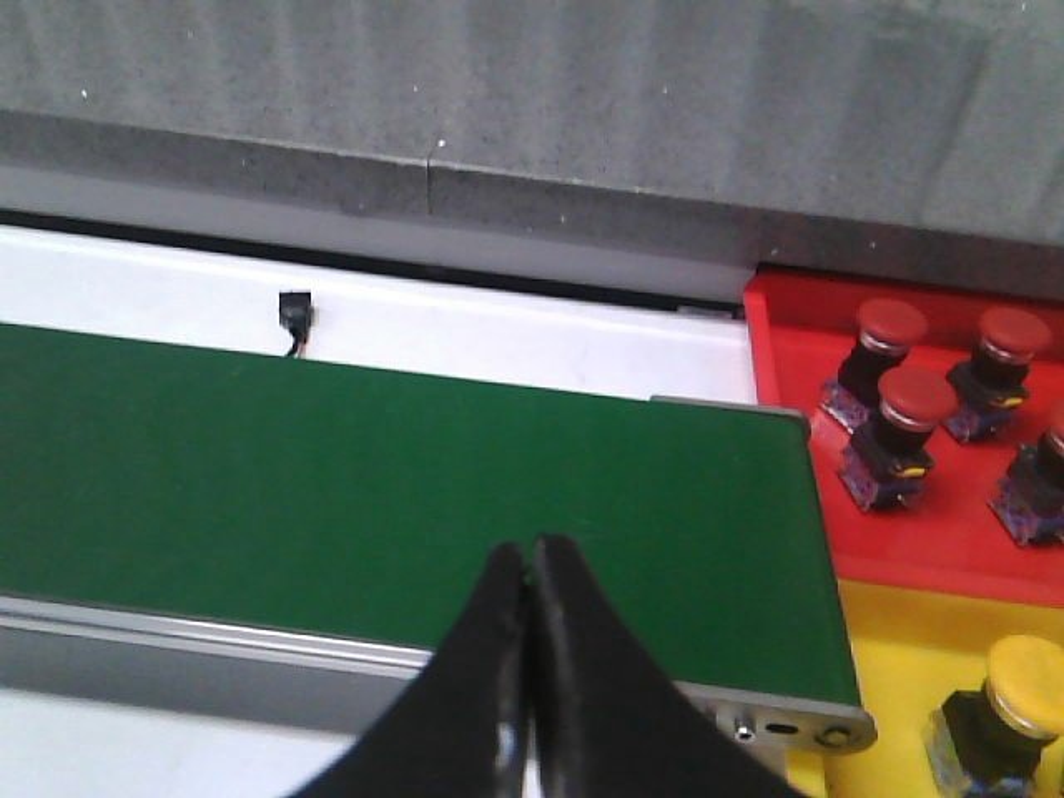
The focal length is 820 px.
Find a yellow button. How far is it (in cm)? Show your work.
Location: (1024, 664)
Endpoints: (1025, 635), (1025, 720)
Apparent span = 720 - 635 = 85 px
Physical span ~ 3.2 cm
Depth = focal length * physical span / apparent span = 820 * 3.2 / 85 = 30.9 cm
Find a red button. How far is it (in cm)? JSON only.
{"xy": [895, 323], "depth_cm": 45.3}
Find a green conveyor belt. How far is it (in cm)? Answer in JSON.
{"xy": [183, 481], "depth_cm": 35.3}
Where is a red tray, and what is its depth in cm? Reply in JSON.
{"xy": [948, 544], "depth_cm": 43.5}
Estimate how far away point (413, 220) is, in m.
0.571
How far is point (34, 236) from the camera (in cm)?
60.5
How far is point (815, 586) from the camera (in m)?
0.332
